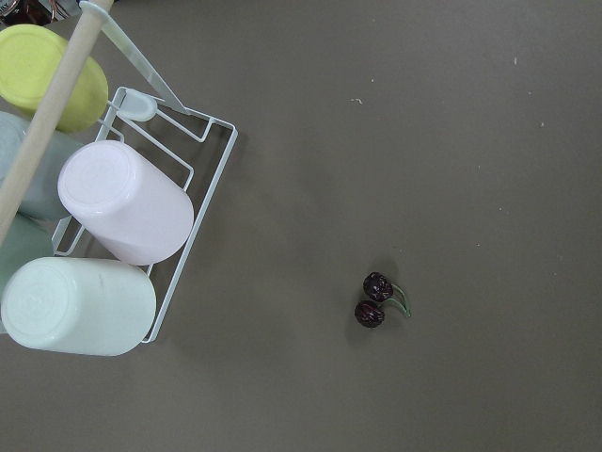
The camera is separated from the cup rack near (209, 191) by 431 mm.
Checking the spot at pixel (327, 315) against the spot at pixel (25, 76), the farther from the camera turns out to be the spot at pixel (327, 315).
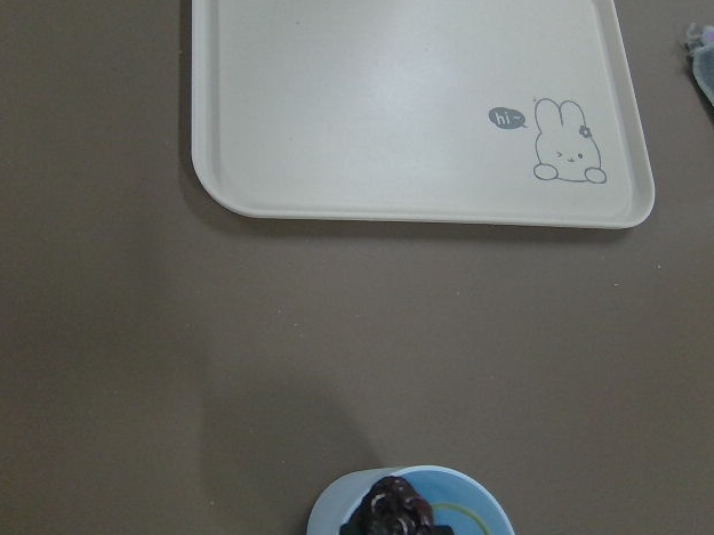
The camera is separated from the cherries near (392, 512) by 186 mm.
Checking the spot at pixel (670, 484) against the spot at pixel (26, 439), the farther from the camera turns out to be the spot at pixel (670, 484).
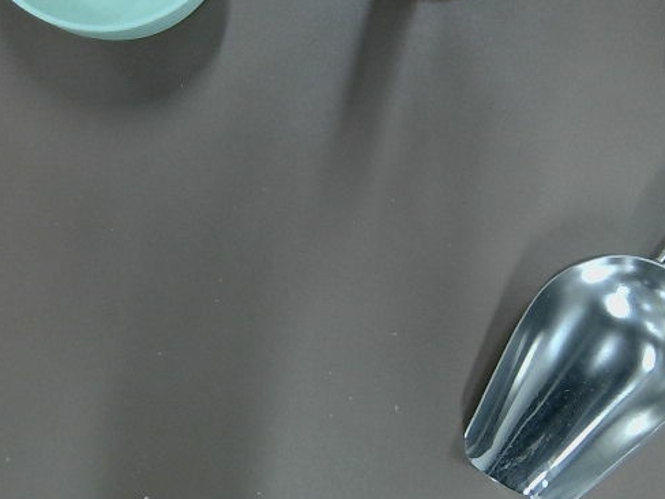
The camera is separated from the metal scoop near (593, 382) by 347 mm.
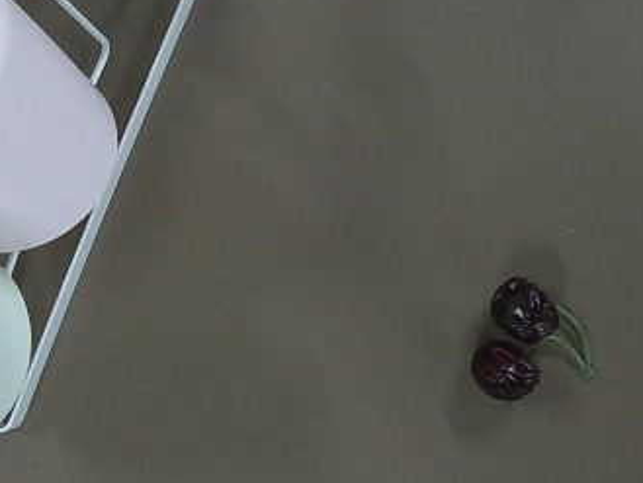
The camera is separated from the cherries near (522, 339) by 372 mm.
